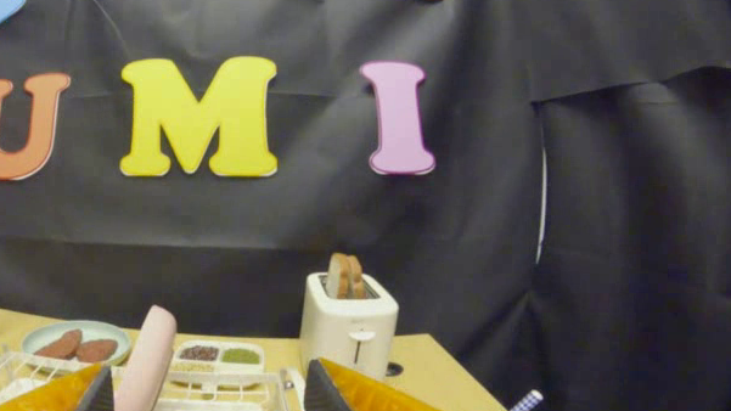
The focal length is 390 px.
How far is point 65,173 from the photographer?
67.7cm

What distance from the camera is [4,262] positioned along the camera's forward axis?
2.040 feet

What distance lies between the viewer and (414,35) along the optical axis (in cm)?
94.3

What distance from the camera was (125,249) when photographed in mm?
729

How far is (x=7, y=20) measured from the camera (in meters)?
0.58

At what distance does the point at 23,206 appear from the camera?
640 millimetres

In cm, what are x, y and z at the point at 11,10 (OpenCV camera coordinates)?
(-83.8, -63.3, 57.9)

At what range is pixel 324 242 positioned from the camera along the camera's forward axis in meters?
0.87

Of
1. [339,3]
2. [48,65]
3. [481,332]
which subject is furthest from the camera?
[481,332]

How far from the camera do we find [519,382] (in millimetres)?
952

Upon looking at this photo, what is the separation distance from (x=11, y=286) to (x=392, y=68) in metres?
1.13

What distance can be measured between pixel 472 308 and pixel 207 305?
673mm

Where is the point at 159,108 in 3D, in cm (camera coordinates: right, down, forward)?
(-43.5, -25.3, 75.2)

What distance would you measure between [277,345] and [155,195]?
452mm

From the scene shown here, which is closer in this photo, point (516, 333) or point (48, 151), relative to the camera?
point (48, 151)

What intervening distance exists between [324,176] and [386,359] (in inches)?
18.96

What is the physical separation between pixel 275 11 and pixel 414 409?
0.98 meters

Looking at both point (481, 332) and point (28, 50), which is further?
point (481, 332)

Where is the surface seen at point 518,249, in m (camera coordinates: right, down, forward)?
(0.431, 0.127, 1.002)

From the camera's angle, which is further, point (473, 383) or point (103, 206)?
point (103, 206)

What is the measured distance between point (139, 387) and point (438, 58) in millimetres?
997

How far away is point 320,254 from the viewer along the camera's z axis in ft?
2.86

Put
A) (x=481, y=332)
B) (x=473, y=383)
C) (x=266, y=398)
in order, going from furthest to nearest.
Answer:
(x=481, y=332), (x=473, y=383), (x=266, y=398)
